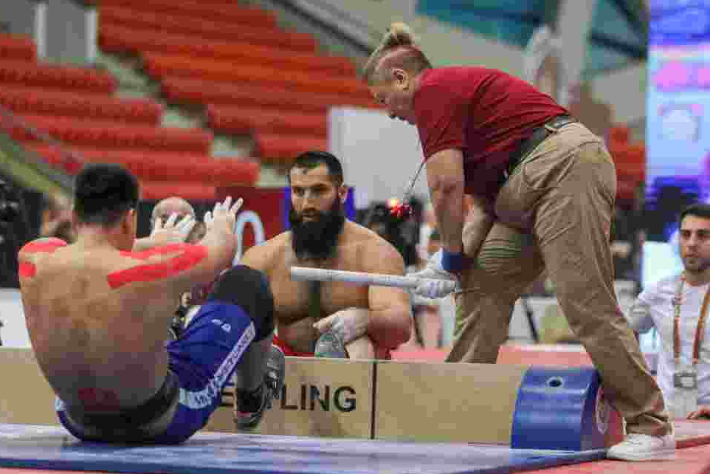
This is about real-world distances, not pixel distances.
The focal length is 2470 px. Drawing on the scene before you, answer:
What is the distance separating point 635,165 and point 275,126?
996 cm

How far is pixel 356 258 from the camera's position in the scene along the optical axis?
10.2 meters

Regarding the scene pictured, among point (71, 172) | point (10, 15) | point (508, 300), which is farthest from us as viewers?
point (10, 15)

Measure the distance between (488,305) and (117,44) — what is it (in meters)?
24.1

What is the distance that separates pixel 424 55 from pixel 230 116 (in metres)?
23.3

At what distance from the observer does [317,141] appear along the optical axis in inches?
1294

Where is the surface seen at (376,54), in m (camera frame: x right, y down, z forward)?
(0.07, -0.61, 8.29)

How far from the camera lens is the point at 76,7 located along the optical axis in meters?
30.6

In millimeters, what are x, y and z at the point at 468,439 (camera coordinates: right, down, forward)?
(391, 699, 8509)

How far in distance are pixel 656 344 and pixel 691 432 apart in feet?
22.0

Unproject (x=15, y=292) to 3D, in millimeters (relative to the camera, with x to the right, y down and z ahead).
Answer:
(-2123, 343, 15404)

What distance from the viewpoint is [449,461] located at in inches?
276

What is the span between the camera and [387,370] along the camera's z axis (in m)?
8.73

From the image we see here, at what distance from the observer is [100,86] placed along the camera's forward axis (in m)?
30.3

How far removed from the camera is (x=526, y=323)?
22024 millimetres

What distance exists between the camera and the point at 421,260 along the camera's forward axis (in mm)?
20995

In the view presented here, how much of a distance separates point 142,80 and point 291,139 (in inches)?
82.6

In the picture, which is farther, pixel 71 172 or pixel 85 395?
pixel 71 172

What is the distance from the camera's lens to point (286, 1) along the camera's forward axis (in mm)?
39962

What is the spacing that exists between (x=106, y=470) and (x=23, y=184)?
57.0 feet

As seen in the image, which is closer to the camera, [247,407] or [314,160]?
[247,407]

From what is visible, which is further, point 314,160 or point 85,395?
point 314,160

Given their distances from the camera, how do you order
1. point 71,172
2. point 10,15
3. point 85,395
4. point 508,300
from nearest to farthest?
point 85,395
point 508,300
point 71,172
point 10,15
